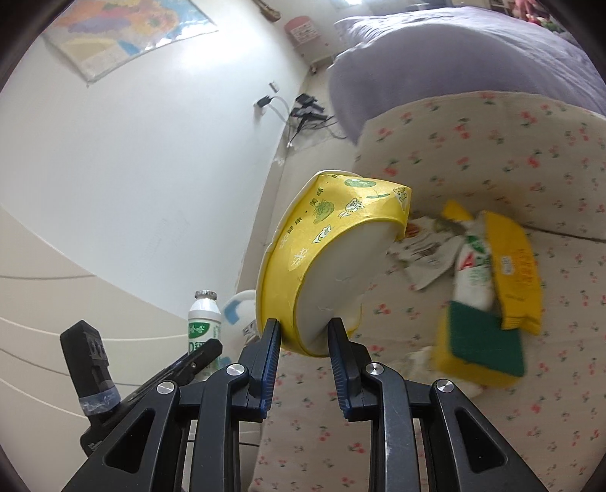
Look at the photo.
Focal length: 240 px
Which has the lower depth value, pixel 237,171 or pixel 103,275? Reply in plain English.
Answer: That's pixel 103,275.
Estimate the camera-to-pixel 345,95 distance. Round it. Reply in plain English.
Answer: 0.23 m from the camera.
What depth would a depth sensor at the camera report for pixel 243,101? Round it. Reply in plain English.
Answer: Approximately 1.02 m.
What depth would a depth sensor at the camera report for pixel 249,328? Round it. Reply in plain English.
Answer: About 0.44 m.
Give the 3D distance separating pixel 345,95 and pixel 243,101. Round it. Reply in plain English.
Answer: Looks like 1.04 m.
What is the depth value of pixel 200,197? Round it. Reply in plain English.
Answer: I'd say 0.72 m.
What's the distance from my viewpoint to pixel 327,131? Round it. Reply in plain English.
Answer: It's 1.21 m away.
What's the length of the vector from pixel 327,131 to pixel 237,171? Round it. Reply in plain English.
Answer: The distance is about 0.61 m.
